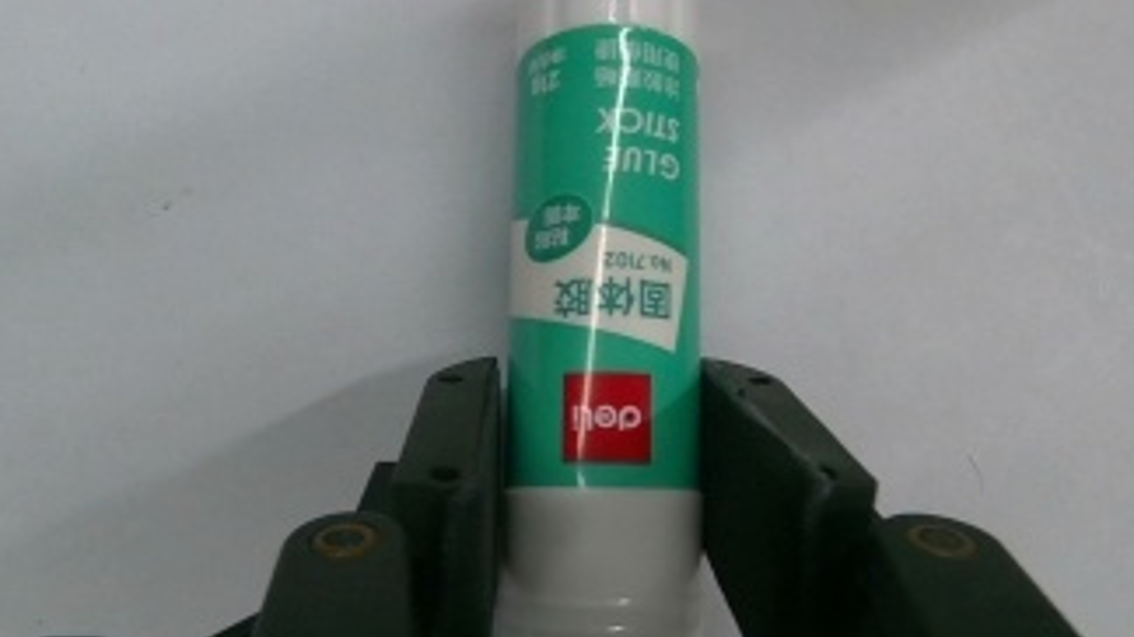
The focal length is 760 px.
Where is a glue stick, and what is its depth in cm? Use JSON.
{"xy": [600, 593], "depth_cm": 8.5}
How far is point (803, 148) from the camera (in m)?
0.124
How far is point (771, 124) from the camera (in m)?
0.123
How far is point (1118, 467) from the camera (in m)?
0.129
